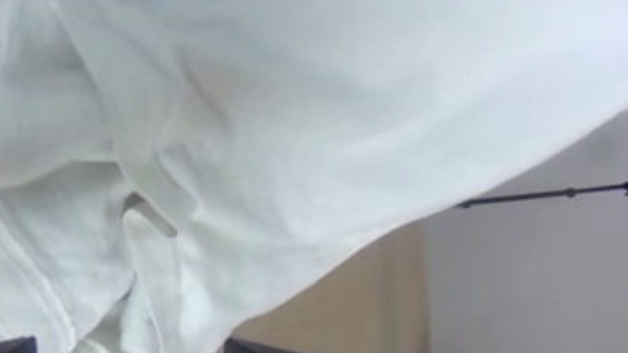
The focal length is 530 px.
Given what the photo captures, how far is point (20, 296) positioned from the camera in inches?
6.16

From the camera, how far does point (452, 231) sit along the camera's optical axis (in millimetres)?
1529

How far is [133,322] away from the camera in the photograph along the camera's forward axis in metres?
0.192

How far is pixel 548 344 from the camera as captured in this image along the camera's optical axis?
53.22 inches

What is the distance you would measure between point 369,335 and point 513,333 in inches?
41.13

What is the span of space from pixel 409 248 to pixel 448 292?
838 mm

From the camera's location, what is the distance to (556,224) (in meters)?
1.401

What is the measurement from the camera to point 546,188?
143.3cm

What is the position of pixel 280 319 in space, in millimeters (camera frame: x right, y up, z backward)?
(-21, -97, -354)

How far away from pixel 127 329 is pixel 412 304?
0.613m

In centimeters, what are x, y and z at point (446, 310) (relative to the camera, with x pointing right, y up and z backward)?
(40.9, -37.5, -151.0)

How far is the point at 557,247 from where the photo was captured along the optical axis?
1391 mm

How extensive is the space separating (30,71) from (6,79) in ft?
0.036

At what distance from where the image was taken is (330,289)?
1.459ft
